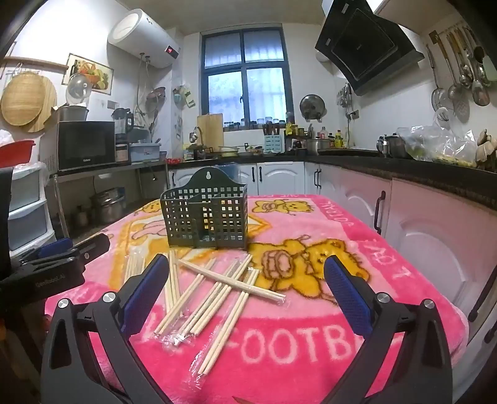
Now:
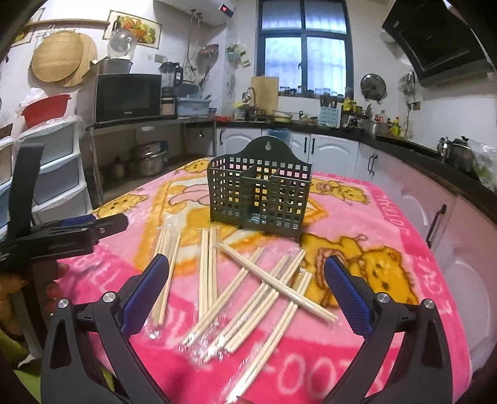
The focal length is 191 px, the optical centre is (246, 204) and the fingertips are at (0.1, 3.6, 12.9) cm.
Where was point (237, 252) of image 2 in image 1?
[193, 264]
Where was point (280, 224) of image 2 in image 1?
[227, 238]
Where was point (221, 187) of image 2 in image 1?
[174, 215]
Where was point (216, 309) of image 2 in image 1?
[179, 305]
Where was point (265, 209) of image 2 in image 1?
[213, 228]
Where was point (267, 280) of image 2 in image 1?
[220, 279]
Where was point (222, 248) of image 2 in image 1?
[181, 263]
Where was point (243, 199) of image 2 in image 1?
[193, 223]
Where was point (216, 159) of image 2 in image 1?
[166, 193]
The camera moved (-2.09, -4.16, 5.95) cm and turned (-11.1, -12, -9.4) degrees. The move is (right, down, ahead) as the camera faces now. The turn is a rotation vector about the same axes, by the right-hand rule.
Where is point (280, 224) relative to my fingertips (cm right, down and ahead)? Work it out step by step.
Match in image 1: (227, 238)
Lens distortion: small
With the camera's turn undone = (227, 238) rotated by (11.1, 12, 9.4) degrees = (265, 200)
Disparity in y = 200 - 224 = -24 px
Pixels from centre = 200 - 204 = -4 px
Depth = (focal length * move down - pixels from centre * move ahead) / disparity = (191 * (-4.16) - (-4) * 5.95) / (-24) = (-794.56 - (-23.8)) / (-24) = -770.76 / (-24) = 32.1 cm
Right of the camera = (x - centre x) * depth / focal length = (280 - 246) * 32.1 / 191 = 5.7 cm
Down from the camera = (y - centre y) * depth / focal length = (224 - 204) * 32.1 / 191 = 3.4 cm
From the fingertips = (right, down, depth) - fingertips = (5.7, 3.4, 32.1) - (0.1, 3.6, 12.9) = (5.6, -0.2, 19.2) cm
If I closed now, would that point be between the fingertips? no
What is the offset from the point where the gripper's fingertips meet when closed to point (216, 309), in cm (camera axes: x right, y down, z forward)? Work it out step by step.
Match in image 1: (179, 305)
Lens distortion: noticeable, but triangulation still works here
With the camera's turn undone = (179, 305) rotated by (11.1, 12, 9.4) degrees = (214, 250)
Disparity in y = 250 - 309 = -59 px
Pixels from centre = 250 - 204 = 46 px
Depth = (focal length * move down - pixels from centre * move ahead) / disparity = (191 * (-4.16) - 46 * 5.95) / (-59) = (-794.56 - 273.7) / (-59) = -1068.26 / (-59) = 18.1 cm
Right of the camera ~ -3.3 cm
Down from the camera ~ 11.3 cm
From the fingertips = (right, down, depth) - fingertips = (-3.3, 11.3, 18.1) - (0.1, 3.6, 12.9) = (-3.4, 7.7, 5.2) cm
If I closed now, would that point be between the fingertips? no
